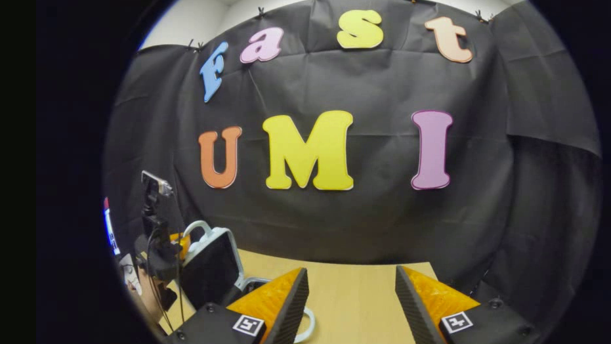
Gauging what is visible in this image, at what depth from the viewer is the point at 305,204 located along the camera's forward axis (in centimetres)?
81.1

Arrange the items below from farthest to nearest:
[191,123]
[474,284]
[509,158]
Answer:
[191,123] → [474,284] → [509,158]

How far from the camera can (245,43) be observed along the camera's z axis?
2.961ft

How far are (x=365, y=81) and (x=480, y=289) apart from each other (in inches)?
53.08

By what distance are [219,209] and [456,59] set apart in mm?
1413

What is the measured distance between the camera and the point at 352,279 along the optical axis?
2.229 feet

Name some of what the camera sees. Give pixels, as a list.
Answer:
- lid (210, 269)

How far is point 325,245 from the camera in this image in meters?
0.814

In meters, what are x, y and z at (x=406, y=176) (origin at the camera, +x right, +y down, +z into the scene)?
(0.355, 0.017, 0.667)

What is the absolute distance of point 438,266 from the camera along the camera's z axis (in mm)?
688

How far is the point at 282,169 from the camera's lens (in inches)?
32.90

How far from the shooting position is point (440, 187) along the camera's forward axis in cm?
63.6

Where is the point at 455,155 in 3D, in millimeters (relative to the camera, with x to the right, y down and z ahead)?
(544, -78, 615)

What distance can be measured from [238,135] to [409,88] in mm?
774

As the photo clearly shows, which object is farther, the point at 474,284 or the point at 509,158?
the point at 474,284

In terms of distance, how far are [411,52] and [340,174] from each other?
2.118 ft

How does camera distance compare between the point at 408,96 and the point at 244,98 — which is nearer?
the point at 408,96

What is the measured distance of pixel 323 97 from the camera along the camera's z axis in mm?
750
